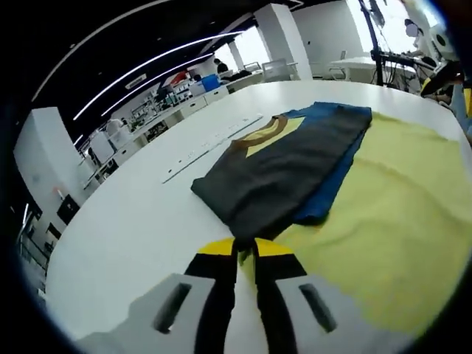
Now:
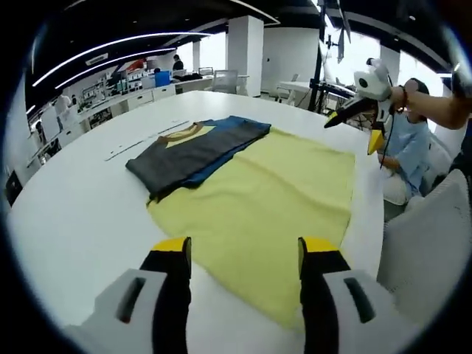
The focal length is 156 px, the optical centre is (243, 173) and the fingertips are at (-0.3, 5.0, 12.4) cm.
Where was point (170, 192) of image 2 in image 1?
[276, 236]
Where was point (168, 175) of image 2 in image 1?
[264, 203]
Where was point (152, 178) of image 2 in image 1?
[236, 209]
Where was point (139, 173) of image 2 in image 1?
[213, 203]
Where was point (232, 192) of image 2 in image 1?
[378, 226]
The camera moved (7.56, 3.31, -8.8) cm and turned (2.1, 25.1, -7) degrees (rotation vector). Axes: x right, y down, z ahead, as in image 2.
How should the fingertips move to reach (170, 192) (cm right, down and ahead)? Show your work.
In image 1: (276, 236)
Lens distortion: small
Without the rotation = (276, 236) rotated by (-2.1, -25.1, 7) degrees = (198, 243)
Shift in y = 243 - 192 = 51 px
Pixels from centre = 243 - 173 = 70 px
Depth = (focal length * move down - pixels from centre * move ahead) / shift = (156 * 3.31 - 70 * (-8.8)) / 51 = (516.36 - (-616)) / 51 = 1132.36 / 51 = 22.2 cm
Right of the camera ≈ -11.2 cm
Down from the camera ≈ 3.1 cm
Offset = (right, down, depth) - fingertips = (-11.2, 3.1, 22.2) - (-0.3, 5.0, 12.4) = (-10.9, -1.9, 9.8) cm
Between the fingers? no
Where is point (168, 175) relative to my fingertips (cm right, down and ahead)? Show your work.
In image 1: (264, 203)
Lens distortion: small
Without the rotation = (264, 203) rotated by (-2.1, -25.1, 7) degrees = (190, 209)
Shift in y = 209 - 175 = 34 px
Pixels from centre = 209 - 173 = 36 px
Depth = (focal length * move down - pixels from centre * move ahead) / shift = (156 * 3.31 - 36 * (-8.8)) / 34 = (516.36 - (-316.8)) / 34 = 833.16 / 34 = 24.5 cm
Right of the camera ≈ -12.7 cm
Down from the camera ≈ 0.5 cm
Offset = (right, down, depth) - fingertips = (-12.7, 0.5, 24.5) - (-0.3, 5.0, 12.4) = (-12.4, -4.5, 12.1) cm
Between the fingers? no
